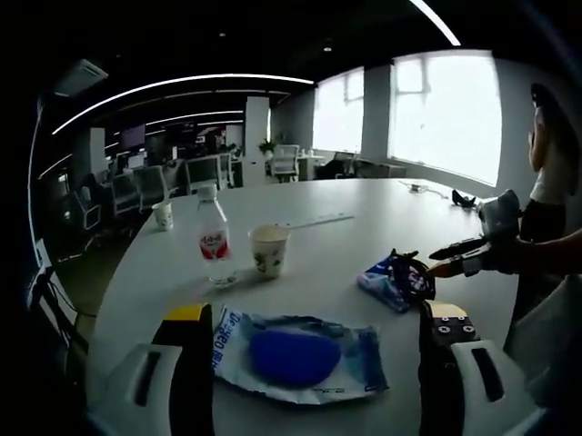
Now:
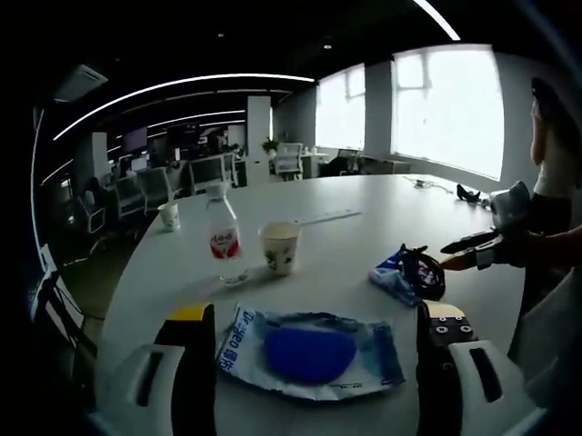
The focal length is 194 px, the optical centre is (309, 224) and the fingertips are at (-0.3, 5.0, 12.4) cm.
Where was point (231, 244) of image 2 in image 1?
[220, 246]
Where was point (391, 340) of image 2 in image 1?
[377, 346]
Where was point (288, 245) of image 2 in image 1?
[277, 248]
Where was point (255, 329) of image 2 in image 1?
[242, 330]
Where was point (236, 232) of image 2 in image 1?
[226, 234]
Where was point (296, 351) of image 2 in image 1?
[281, 354]
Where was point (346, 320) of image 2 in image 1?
[331, 324]
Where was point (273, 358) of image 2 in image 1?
[258, 360]
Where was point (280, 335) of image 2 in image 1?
[266, 338]
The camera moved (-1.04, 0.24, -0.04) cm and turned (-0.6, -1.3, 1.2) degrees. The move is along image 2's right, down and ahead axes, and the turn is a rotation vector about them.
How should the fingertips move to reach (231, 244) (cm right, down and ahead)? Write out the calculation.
Same point in image 1: (220, 246)
Lens distortion: small
Without the rotation = (220, 246) rotated by (0.6, 1.3, -1.2) degrees = (226, 246)
Shift in x = 226 - 231 = -5 px, too small to triangulate
Depth by eye ≈ 27.6 cm
Right of the camera ≈ -11.9 cm
Down from the camera ≈ 3.1 cm
From the fingertips = (right, down, depth) - fingertips = (-11.9, 3.1, 27.6) - (-0.3, 5.0, 12.4) = (-11.6, -1.9, 15.2) cm
Would closing now pinch that exact spot? no
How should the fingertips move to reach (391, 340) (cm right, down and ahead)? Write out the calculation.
Same point in image 1: (377, 346)
Lens distortion: too large to triangulate
Depth by eye ≈ 18.8 cm
Right of the camera ≈ 9.9 cm
Down from the camera ≈ 14.0 cm
From the fingertips = (right, down, depth) - fingertips = (9.9, 14.0, 18.8) - (-0.3, 5.0, 12.4) = (10.2, 9.0, 6.4) cm
Would closing now pinch that exact spot? no
